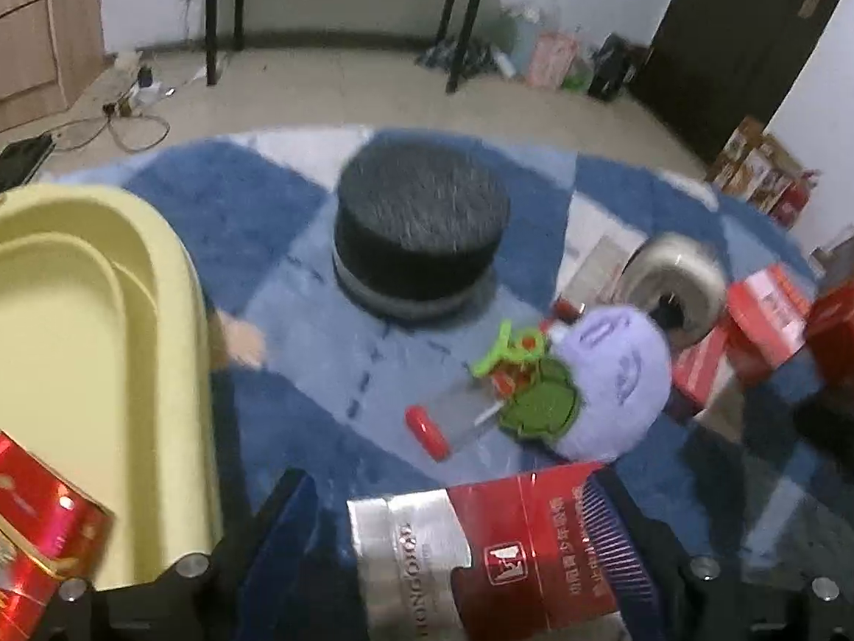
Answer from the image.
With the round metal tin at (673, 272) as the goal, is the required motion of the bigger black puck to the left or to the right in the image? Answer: Right
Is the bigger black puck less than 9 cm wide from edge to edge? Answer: Yes
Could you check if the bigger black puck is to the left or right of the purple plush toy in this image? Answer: Left
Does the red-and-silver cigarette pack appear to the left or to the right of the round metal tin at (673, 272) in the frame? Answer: Left
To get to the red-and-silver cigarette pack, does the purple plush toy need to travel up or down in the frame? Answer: Down
